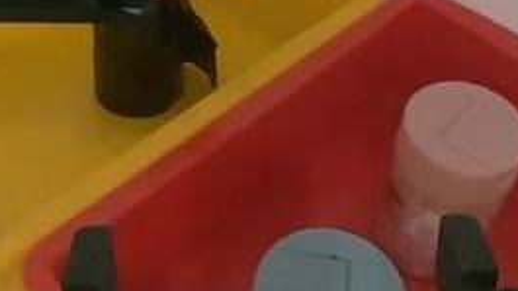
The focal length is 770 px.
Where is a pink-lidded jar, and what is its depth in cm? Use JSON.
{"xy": [462, 141], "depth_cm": 29.8}
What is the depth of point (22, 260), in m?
0.265
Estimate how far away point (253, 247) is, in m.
0.348
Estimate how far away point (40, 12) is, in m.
0.166
